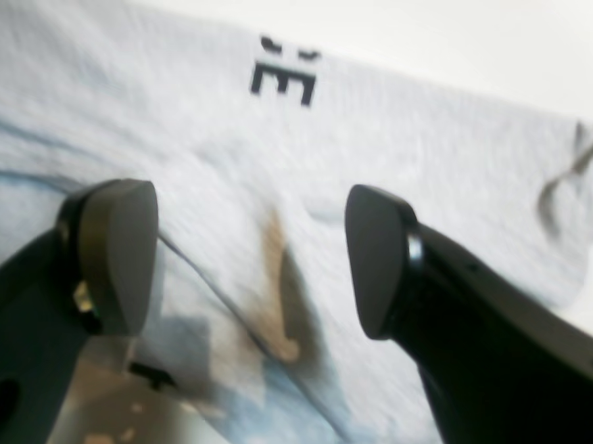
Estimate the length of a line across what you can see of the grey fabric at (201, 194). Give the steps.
Actual size ≈ 20.6 cm
Endpoints: (157, 362), (244, 31)
Apparent size = √((244 - 157)² + (362 - 31)²) = 342 px
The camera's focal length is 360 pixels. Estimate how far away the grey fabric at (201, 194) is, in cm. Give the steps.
Distance = focal length × actual size / apparent size = 360 × 20.6 / 342 = 21.7 cm
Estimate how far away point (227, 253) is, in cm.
20.9
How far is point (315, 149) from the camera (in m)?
0.21
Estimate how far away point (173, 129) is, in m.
0.22
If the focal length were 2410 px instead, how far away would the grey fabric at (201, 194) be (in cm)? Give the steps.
Distance = focal length × actual size / apparent size = 2410 × 20.6 / 342 = 145.2 cm
